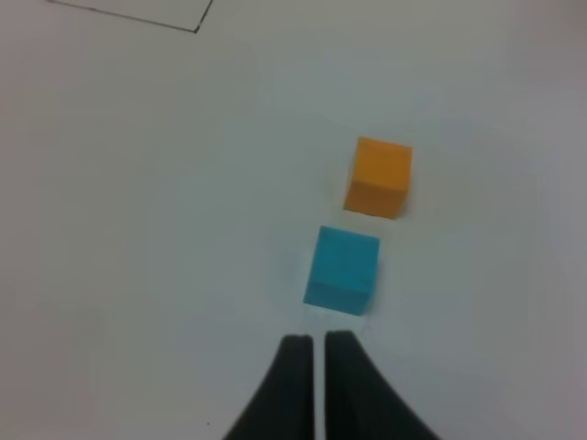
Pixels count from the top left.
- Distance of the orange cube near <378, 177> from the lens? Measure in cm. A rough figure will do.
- 38 cm.
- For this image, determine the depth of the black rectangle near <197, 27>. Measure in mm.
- The camera is 513 mm from the black rectangle near <197, 27>.
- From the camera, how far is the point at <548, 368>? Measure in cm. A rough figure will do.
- Somewhere near 36 cm.
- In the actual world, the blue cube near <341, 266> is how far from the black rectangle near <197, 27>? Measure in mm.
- Roughly 290 mm in a straight line.
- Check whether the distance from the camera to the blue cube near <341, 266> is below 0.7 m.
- Yes
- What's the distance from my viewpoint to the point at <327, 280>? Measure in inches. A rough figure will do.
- 14 in or so.
